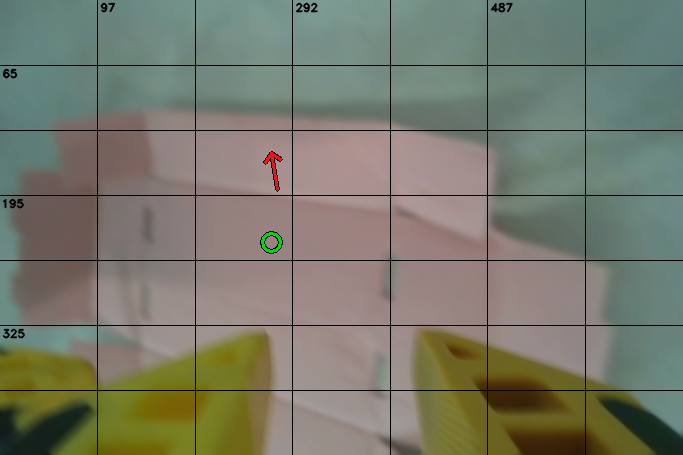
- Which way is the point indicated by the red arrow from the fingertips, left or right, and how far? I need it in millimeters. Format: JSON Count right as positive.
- {"right_mm": -33}
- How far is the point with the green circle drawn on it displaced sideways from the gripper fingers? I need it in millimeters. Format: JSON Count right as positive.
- {"right_mm": -33}
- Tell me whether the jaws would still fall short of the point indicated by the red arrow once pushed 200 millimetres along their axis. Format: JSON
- {"answer": false}
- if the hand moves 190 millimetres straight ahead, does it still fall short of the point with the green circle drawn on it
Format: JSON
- {"answer": false}
